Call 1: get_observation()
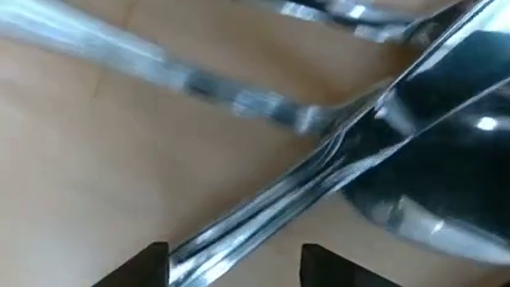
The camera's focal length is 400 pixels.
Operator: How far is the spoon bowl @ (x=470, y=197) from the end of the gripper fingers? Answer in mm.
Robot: Something like 61 millimetres.
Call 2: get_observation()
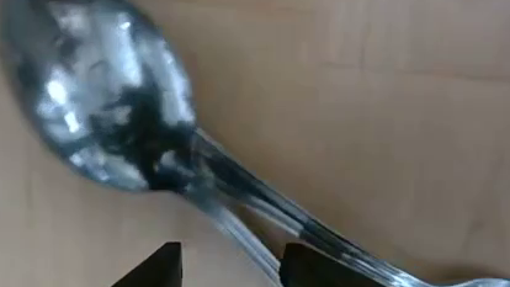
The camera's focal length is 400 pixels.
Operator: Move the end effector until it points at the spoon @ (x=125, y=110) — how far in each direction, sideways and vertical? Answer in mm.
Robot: Move 28 millimetres left and 40 millimetres up.
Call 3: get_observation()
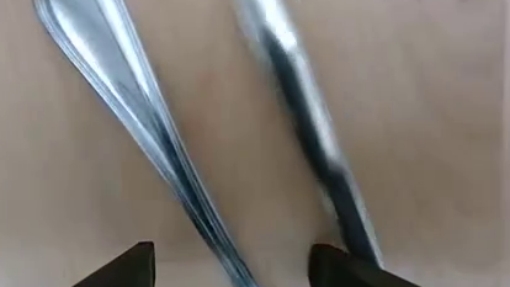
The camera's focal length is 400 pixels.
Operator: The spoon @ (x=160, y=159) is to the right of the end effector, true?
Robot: no
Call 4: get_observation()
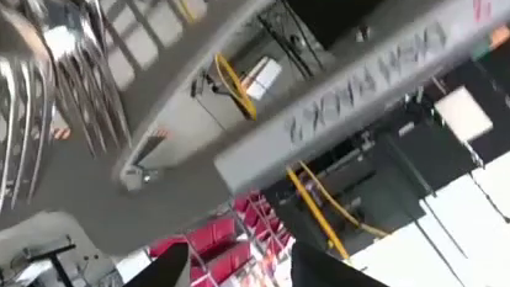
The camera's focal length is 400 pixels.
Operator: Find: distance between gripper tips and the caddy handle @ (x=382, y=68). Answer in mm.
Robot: About 69 millimetres from the caddy handle @ (x=382, y=68).
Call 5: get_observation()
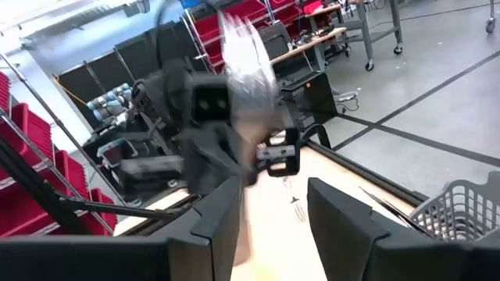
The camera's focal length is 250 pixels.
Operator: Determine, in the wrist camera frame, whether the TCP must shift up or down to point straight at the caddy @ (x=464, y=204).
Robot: Go down.
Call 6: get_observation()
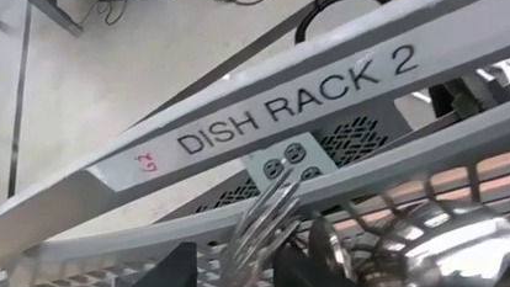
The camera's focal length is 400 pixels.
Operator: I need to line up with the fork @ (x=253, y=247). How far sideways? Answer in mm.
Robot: Maybe 6 millimetres right.
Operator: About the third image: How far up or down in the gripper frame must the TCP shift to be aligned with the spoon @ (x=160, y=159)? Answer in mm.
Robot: Nudge it 26 millimetres up.
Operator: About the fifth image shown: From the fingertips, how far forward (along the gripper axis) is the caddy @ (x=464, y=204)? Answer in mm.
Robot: About 190 millimetres along the axis.
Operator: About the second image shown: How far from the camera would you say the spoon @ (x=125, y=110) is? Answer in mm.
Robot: Somewhere near 93 millimetres.
